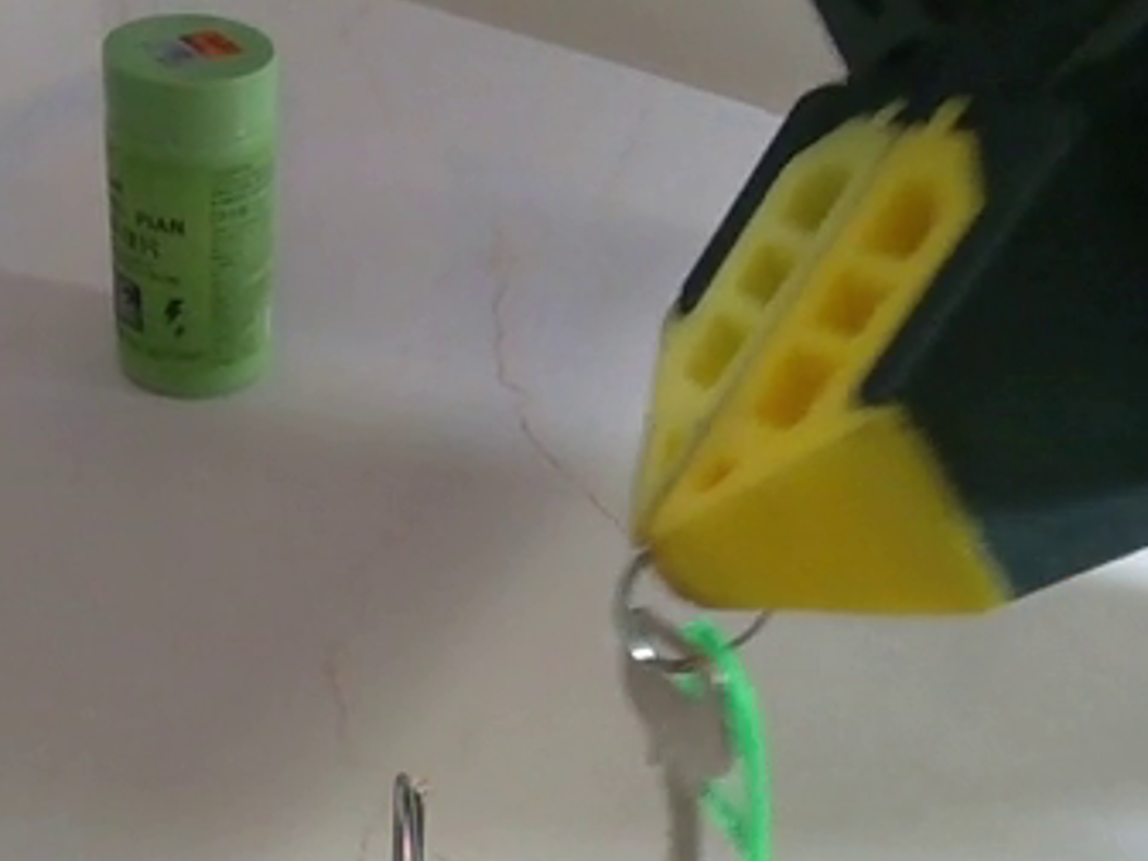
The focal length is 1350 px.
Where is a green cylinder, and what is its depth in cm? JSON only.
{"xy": [189, 80], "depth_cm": 36.3}
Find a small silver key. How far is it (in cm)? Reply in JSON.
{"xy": [691, 746], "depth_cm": 33.5}
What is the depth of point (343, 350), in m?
0.455
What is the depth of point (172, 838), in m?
0.303
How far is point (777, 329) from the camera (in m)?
0.169
